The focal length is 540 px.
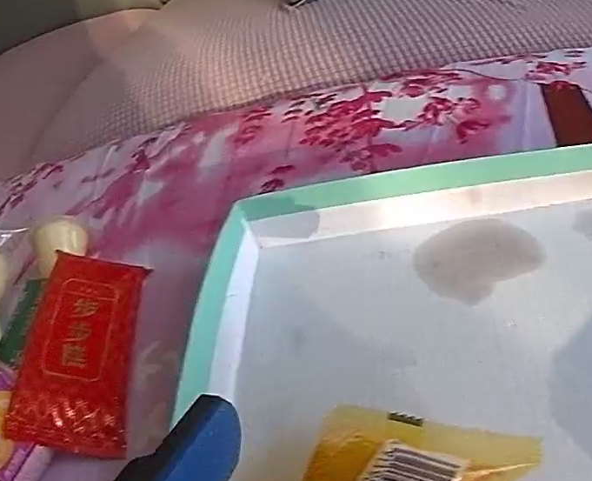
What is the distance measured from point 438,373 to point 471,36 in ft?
1.020

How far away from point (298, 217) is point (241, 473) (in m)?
0.124

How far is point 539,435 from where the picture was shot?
16.3 cm

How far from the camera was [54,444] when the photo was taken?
0.707 feet

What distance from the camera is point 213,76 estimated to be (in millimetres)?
477

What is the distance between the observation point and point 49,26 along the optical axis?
949 millimetres

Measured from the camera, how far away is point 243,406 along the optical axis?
0.702 ft

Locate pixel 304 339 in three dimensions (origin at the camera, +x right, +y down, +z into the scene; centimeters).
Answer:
(0.3, 4.2, 22.8)

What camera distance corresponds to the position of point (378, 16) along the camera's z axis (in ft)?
1.471

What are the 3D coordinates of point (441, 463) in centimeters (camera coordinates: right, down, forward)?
(3.6, 6.0, 13.1)

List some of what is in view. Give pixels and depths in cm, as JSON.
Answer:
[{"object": "shallow rectangular tray", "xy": [222, 291], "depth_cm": 23.7}]

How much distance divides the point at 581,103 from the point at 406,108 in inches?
4.39

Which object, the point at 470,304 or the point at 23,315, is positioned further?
the point at 23,315

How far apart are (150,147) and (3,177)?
0.295 meters

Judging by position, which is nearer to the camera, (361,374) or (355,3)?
(361,374)

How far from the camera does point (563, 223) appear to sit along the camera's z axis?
0.224 m

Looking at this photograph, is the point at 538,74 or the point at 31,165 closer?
the point at 538,74

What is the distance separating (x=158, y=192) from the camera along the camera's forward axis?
14.07 inches
